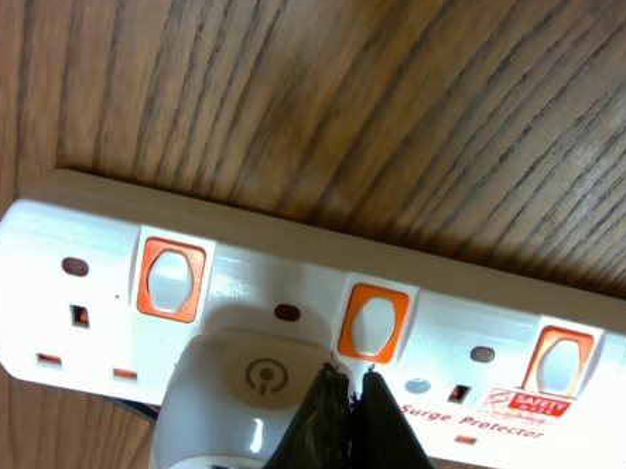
* **point <318, 399> z distance from camera:** 3 inches.
* **point <161, 117> z distance from camera:** 5 inches.
* **point <623, 349> z distance from camera:** 5 inches.
* **point <298, 366> z distance from camera:** 4 inches.
* **point <65, 345> z distance from camera:** 5 inches.
